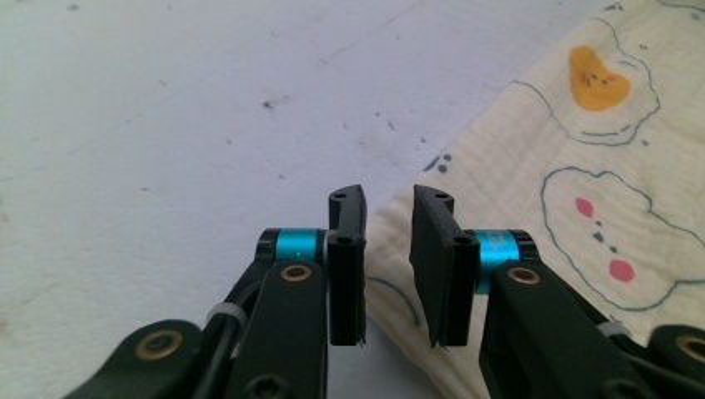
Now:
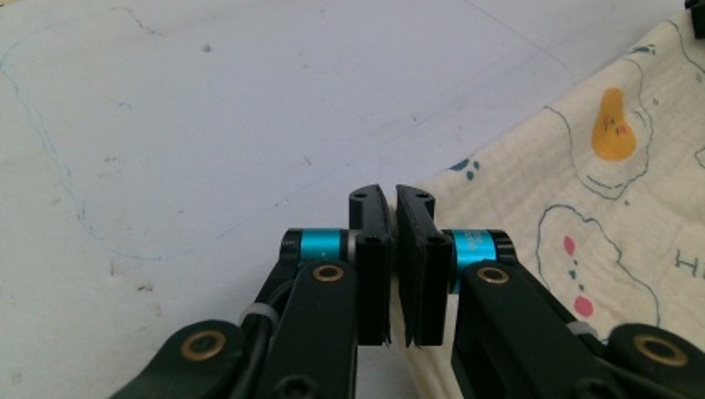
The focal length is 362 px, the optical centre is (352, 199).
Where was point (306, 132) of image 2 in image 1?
[165, 60]
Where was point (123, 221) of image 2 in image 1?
out of view
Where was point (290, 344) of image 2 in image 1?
on the gripper
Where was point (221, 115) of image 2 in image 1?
[84, 59]
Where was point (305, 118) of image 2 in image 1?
[165, 50]
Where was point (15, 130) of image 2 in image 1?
out of view
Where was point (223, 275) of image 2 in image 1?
[73, 183]
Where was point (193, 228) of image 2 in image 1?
[48, 151]
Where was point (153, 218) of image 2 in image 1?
[9, 149]
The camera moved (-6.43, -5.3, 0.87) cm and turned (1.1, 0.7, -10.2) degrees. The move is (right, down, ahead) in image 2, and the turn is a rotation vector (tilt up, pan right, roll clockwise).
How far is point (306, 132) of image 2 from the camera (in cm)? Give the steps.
Same point in image 1: (165, 60)
Lens distortion: small
With the camera's turn undone = (165, 60) rotated by (-1.1, -0.7, 10.2) degrees = (188, 36)
Disparity in x = 188 − 306 = -118 px
Pixels from centre = 188 − 352 = -164 px
Depth = (focal length × move right − pixels from centre × move ahead) ÷ disparity = (362 × (-6.43) − (-164) × 0.87) ÷ (-118) = (-2327.66 − (-142.68)) ÷ (-118) = -2184.98 ÷ (-118) = 18.5 cm
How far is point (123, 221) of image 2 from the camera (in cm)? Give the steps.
Same point in image 1: out of view, so can't triangulate
Estimated depth ≈ 14.5 cm
